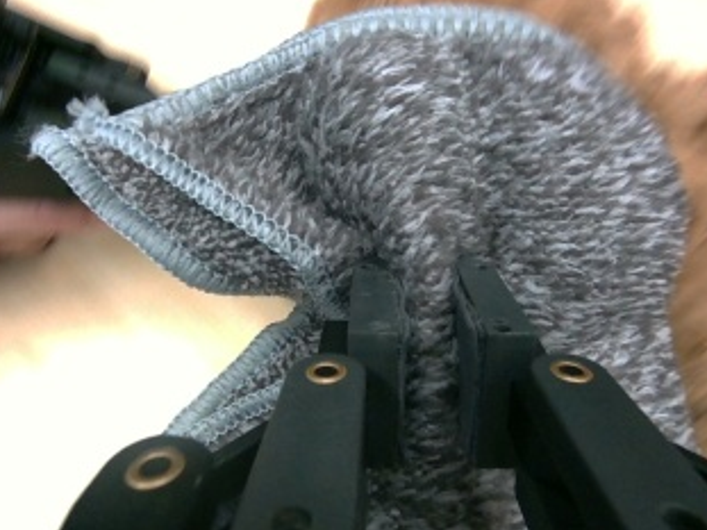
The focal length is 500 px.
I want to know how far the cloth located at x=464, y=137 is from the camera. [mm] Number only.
114
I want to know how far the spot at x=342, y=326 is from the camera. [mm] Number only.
94
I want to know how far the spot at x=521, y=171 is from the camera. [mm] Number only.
126
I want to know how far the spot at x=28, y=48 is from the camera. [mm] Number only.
165
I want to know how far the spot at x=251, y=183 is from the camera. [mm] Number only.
110
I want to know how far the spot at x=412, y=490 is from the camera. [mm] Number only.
91
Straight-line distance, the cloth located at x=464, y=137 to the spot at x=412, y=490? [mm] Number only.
77
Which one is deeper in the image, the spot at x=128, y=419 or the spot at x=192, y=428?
spot at x=128, y=419
